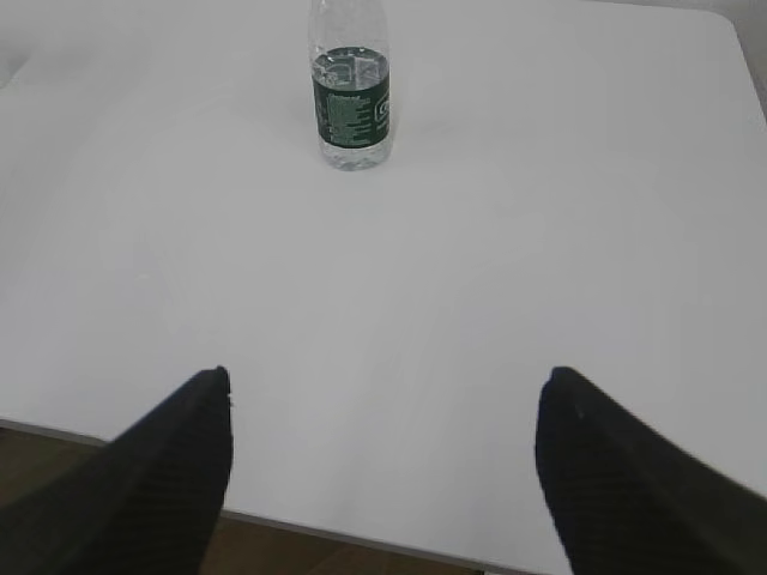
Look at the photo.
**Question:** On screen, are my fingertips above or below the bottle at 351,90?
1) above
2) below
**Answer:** 2

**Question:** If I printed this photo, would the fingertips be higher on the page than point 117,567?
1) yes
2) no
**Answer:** 1

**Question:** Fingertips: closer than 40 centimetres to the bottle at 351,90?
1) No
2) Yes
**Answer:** 2

